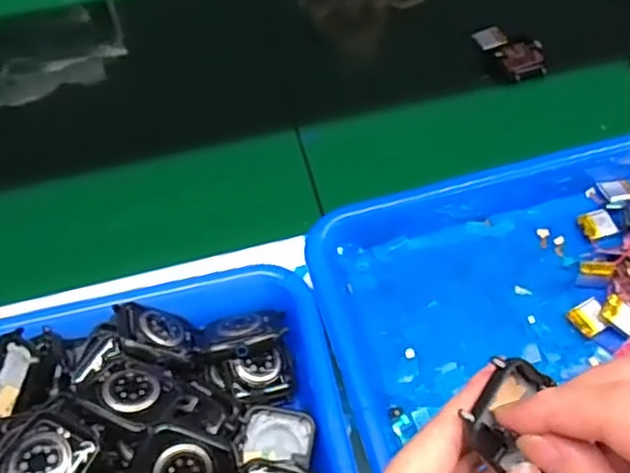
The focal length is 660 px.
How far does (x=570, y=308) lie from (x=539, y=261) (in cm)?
3.6

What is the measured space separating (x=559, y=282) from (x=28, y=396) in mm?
291

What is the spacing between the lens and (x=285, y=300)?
371 millimetres

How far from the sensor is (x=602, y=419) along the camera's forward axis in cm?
19.3

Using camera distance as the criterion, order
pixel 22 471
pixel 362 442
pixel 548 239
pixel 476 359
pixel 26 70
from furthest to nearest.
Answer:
1. pixel 26 70
2. pixel 548 239
3. pixel 476 359
4. pixel 362 442
5. pixel 22 471

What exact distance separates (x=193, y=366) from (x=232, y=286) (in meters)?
0.049

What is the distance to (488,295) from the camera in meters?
0.378

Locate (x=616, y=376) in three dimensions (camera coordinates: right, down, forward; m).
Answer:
(0.100, 0.046, 0.209)

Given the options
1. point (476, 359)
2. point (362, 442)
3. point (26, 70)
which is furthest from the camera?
point (26, 70)

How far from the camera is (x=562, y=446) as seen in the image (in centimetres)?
21.4

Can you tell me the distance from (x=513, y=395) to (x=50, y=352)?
0.236 metres

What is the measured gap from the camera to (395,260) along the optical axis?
39.9cm

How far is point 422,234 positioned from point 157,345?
0.558 feet

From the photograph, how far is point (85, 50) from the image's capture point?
0.732m

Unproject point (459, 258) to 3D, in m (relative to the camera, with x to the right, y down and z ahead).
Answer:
(0.088, 0.014, 0.394)

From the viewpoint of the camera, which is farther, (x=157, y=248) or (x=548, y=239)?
(x=157, y=248)

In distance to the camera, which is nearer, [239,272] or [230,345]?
[230,345]

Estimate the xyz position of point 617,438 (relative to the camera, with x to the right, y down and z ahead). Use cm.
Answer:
(9.1, 6.1, 18.9)

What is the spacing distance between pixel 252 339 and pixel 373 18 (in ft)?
2.920

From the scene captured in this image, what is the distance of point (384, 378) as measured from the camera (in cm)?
35.4

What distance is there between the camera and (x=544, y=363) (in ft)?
1.151

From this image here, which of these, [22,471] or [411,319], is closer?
[22,471]

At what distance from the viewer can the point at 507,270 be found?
38.6 centimetres
